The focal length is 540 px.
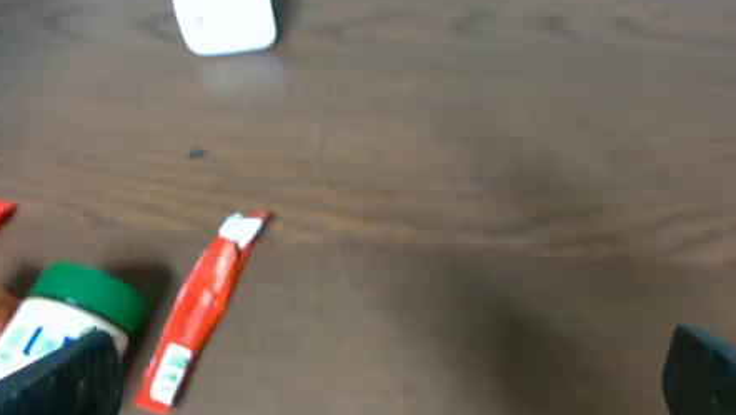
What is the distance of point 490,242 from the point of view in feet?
1.32

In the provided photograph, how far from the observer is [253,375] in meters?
0.36

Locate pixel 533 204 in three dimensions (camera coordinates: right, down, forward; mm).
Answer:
(130, -3, 419)

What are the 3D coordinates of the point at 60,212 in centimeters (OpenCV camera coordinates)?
(-24.7, 0.4, 44.0)

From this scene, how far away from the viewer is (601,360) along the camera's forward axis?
0.35 m

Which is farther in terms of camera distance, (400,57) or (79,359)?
(400,57)

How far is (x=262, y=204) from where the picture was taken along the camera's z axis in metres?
0.43

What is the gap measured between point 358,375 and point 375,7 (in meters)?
0.38

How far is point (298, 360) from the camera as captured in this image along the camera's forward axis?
0.36m

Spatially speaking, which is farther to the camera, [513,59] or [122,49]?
[122,49]

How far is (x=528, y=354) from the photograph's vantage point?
0.36 metres

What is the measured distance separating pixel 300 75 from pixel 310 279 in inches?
8.40

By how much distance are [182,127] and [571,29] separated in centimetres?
38.8

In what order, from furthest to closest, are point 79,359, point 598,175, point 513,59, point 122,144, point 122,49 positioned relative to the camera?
point 122,49
point 513,59
point 122,144
point 598,175
point 79,359

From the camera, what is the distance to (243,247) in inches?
15.84

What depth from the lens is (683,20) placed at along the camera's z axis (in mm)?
526

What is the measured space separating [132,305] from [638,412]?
0.32 m

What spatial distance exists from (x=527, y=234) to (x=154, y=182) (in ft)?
0.99

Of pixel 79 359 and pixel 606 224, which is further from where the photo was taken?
pixel 606 224

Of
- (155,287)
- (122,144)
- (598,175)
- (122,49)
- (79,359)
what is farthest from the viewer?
(122,49)

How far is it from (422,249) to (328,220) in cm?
7.6

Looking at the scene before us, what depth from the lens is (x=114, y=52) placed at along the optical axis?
0.55 m

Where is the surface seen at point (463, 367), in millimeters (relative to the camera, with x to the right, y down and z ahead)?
(62, 103, 354)
